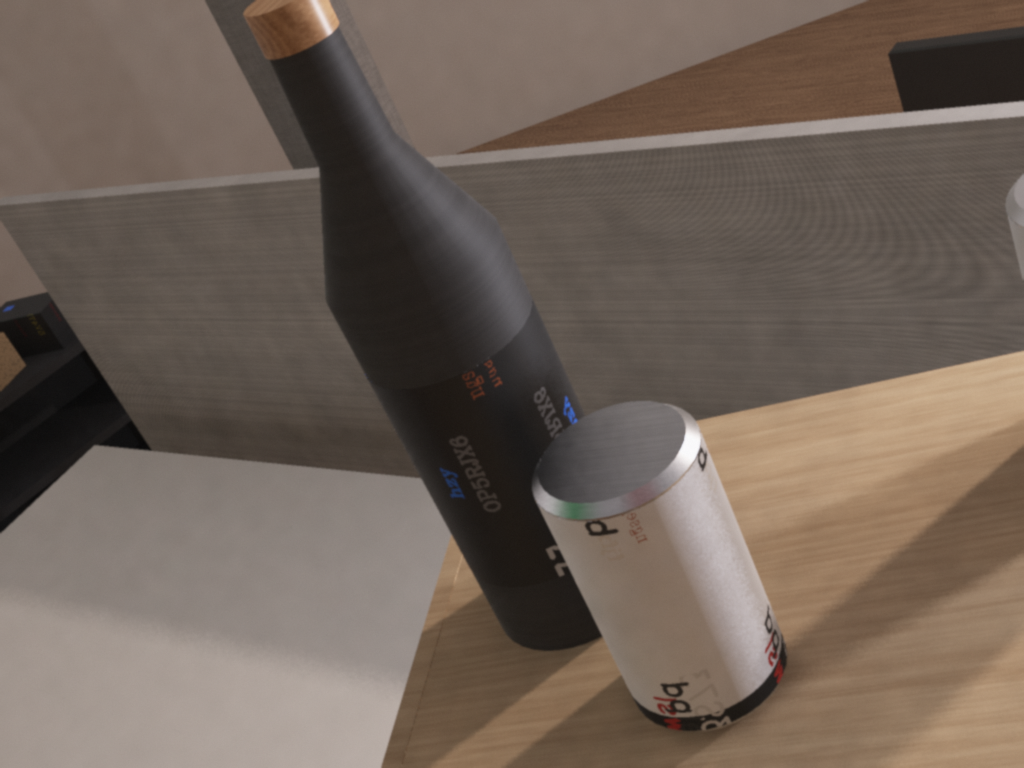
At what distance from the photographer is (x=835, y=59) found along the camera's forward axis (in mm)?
3641

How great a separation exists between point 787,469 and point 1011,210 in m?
0.173

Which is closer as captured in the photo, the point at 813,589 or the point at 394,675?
the point at 813,589

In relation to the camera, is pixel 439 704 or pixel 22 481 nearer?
pixel 439 704

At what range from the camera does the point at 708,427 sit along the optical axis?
0.725 meters

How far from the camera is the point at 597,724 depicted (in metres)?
0.587

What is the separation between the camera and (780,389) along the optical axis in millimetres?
1196

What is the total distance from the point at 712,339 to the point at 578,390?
18.0cm

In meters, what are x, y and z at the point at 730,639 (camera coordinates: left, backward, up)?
(-0.082, -0.536, -0.096)

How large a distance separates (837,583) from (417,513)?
835 millimetres

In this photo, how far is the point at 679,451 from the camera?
50.6 centimetres

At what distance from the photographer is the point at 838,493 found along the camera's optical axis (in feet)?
2.116

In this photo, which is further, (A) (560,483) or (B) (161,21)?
(B) (161,21)

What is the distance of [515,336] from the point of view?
56.2 cm

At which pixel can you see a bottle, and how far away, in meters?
(435, 326), 0.543 meters

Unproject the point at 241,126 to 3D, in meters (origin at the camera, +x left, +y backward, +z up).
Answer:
(0.781, -4.098, 0.743)

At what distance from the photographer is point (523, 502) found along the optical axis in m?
0.588

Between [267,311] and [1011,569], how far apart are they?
1080 millimetres
